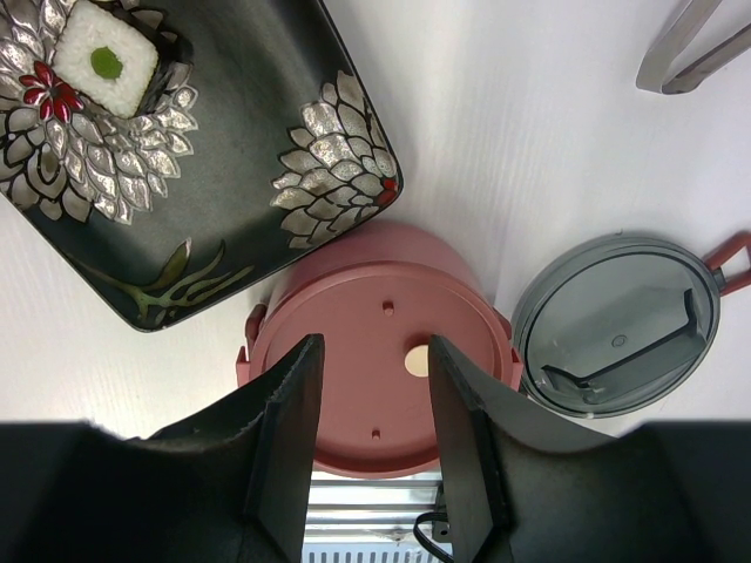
> If I nudge the grey top lid horizontally to decrease its separation from the gripper, does it move right or left?
left
> I want to add a text label beside the grey top lid on its side away from the gripper. Should it go to the right or left of the grey top lid?
right
> To drag the black flower-patterned plate at pixel (191,143) away from the centre of the photo, which way should it be pulled, right or left?
left
